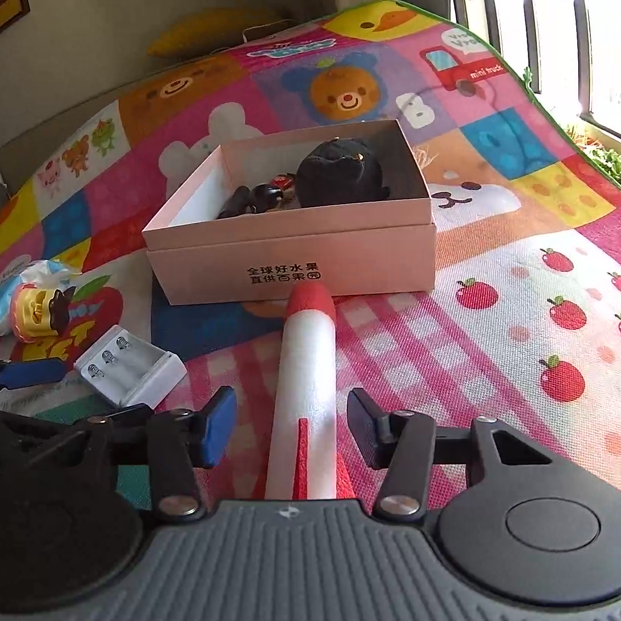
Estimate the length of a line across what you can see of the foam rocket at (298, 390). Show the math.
Real span ~ 2.5 cm
Edges: (277, 390), (335, 390)
Apparent span = 335 - 277 = 58 px
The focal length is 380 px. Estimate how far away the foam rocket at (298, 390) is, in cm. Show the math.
Depth = focal length * real span / apparent span = 380 * 2.5 / 58 = 16.4 cm
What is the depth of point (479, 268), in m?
0.25
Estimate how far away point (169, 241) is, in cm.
25.2
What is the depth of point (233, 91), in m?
0.43
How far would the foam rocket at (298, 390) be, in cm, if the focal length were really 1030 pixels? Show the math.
Depth = focal length * real span / apparent span = 1030 * 2.5 / 58 = 44.4 cm
